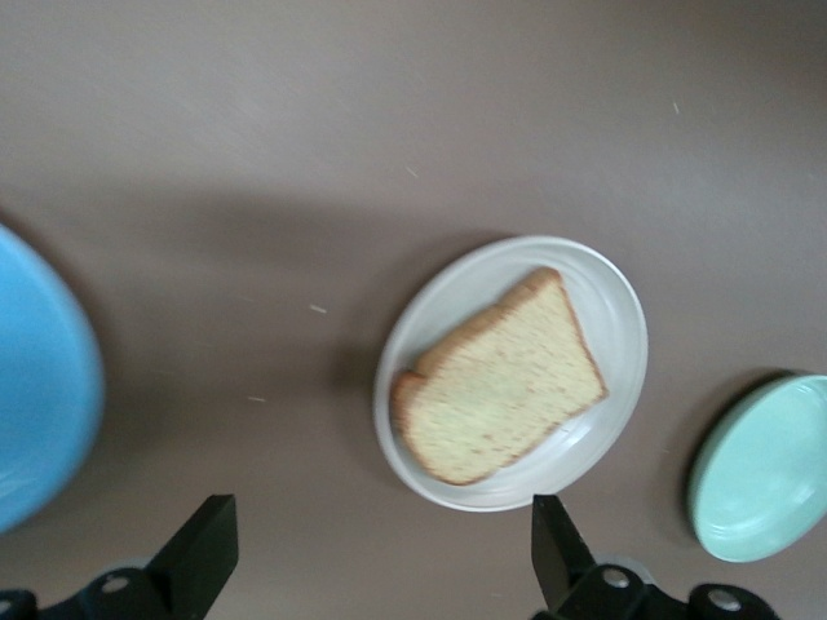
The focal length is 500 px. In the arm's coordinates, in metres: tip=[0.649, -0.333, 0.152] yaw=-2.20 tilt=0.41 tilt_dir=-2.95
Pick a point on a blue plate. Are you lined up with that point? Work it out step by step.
Blue plate: at (40, 379)
Going straight down, the gripper lands at: (320, 331)
Error right in the image ≈ -0.143 m
Error up in the image ≈ 0.001 m
Image right, in the arm's axes = (cos(yaw), sin(yaw)) = (cos(-2.20), sin(-2.20)) = (-0.589, -0.808)
Image up, in the arm's axes = (-sin(yaw), cos(yaw)) = (0.808, -0.589)
Move = error right × image right + error up × image up = -0.143 × (-0.589, -0.808) + 0.001 × (0.808, -0.589) = (0.085, 0.115) m
New position = tip + move = (0.649, -0.333) + (0.085, 0.115) = (0.734, -0.218) m
Length of the move = √(0.085² + 0.115²) = 0.143 m
Lined up (within 0.02 m)? 0.143 ≥ 0.02, so no
